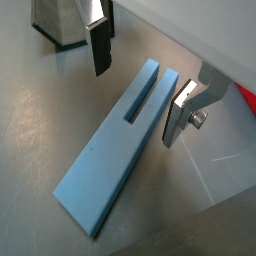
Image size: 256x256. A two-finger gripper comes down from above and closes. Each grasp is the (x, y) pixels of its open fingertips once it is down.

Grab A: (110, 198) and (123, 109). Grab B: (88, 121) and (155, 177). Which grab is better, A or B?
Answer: B

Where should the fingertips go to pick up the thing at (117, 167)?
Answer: [[103, 113], [155, 151]]

